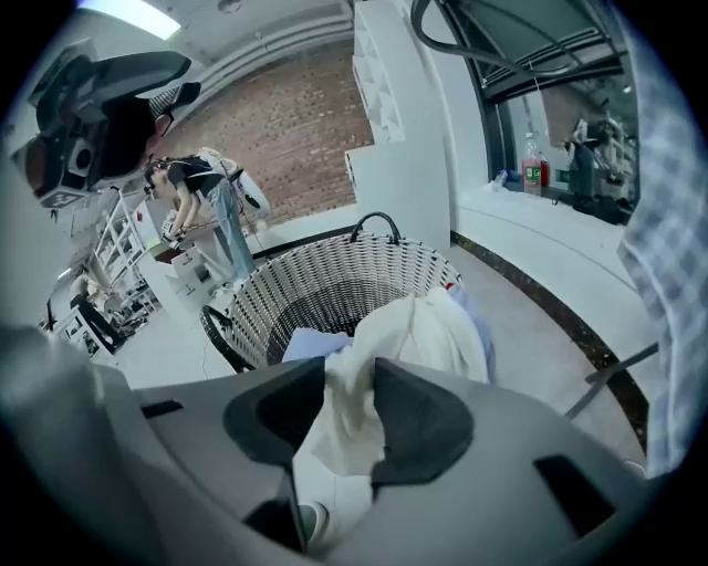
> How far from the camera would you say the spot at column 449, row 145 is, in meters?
The camera is 0.799 metres from the spot at column 449, row 145.
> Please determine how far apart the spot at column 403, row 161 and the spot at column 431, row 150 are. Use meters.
Roughly 0.204 metres.
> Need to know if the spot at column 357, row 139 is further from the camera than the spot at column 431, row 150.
Yes
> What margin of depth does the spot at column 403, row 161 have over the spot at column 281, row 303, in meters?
It's 0.400 metres deeper.
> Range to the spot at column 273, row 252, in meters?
About 2.310 metres.
